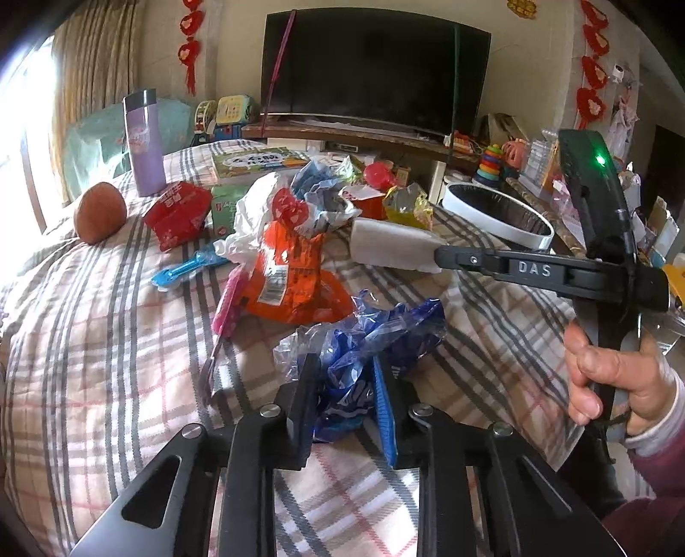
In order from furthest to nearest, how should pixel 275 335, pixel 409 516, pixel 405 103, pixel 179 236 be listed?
pixel 405 103
pixel 179 236
pixel 275 335
pixel 409 516

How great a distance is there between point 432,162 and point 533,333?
4.375 feet

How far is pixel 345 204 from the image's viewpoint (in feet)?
0.789

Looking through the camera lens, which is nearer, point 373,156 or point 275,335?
point 275,335

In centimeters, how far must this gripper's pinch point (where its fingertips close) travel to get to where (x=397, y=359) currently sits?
2.6

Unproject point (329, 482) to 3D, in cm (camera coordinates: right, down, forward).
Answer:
(-1.0, 10.0, 11.7)

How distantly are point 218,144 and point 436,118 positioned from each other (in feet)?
3.630

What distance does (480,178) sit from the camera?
112.6 centimetres

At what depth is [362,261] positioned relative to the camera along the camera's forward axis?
0.734ft

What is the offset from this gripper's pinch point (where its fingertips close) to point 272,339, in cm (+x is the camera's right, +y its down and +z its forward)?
(-5.0, -0.4, 4.3)

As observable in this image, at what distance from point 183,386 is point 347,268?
16.5cm

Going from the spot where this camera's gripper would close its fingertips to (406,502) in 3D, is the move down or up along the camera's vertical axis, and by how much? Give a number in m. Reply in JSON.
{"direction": "down", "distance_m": 0.077}

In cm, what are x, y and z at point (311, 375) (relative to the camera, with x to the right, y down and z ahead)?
(-1.3, 3.1, 9.7)

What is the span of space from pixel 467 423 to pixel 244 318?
16.8cm

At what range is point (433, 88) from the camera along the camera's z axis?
100.2 centimetres

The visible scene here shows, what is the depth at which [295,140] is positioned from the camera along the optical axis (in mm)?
1214

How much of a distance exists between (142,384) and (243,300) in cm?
9.7

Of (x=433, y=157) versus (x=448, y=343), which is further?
(x=433, y=157)

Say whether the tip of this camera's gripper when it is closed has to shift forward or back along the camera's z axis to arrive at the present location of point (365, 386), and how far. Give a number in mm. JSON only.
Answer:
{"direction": "back", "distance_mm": 19}

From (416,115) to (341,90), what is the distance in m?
0.427

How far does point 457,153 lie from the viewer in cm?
111.4

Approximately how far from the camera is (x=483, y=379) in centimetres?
16.4

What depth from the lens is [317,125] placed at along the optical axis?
1200 mm

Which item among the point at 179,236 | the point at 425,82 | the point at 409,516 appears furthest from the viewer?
the point at 425,82

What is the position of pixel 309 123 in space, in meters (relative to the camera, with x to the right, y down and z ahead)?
(-0.207, -0.942, 1.249)

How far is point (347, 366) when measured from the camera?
11.4cm

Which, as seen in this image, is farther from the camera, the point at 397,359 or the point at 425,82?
the point at 425,82
